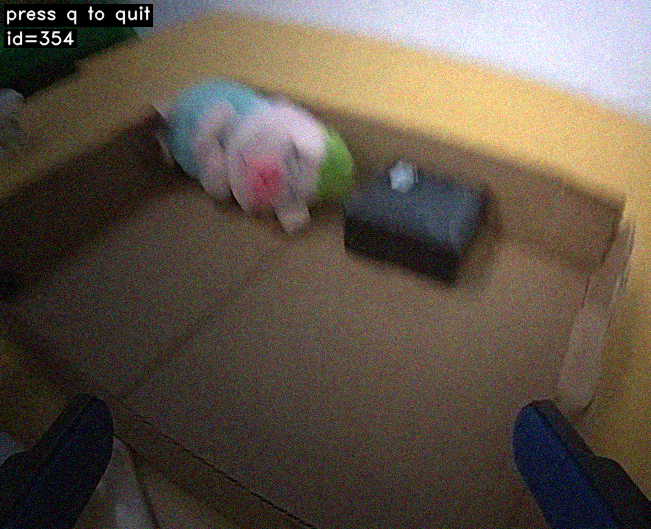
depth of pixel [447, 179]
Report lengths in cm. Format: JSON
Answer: {"estimate_cm": 43.7}
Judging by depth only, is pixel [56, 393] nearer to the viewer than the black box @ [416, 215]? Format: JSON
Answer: {"estimate": true}
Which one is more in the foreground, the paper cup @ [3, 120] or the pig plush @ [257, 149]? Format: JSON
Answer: {"estimate": "pig plush"}
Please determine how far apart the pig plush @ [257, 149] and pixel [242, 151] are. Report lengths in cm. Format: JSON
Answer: {"estimate_cm": 1.5}
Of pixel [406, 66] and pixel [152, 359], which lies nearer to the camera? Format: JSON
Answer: {"estimate": "pixel [152, 359]"}
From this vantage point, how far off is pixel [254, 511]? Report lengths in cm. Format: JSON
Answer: {"estimate_cm": 21.1}
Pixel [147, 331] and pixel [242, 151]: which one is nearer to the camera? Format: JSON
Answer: {"estimate": "pixel [147, 331]"}
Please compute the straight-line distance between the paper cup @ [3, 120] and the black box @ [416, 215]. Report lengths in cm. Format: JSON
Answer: {"estimate_cm": 49.9}
